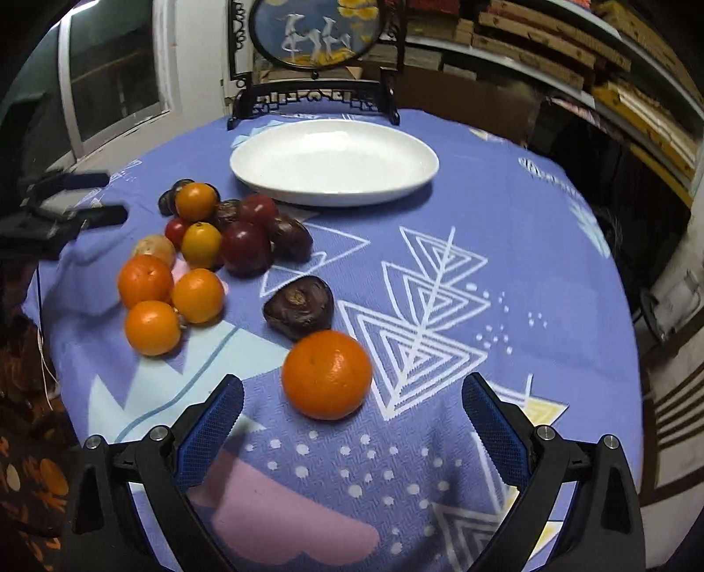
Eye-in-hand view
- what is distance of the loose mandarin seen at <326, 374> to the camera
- 11.4 centimeters
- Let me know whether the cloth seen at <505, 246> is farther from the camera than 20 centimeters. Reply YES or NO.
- YES
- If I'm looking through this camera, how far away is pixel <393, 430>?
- 13.0 centimeters
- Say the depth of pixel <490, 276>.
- 21.1 centimeters
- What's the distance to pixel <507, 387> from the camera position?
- 14.6 centimeters
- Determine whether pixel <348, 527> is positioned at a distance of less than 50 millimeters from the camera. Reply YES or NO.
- NO
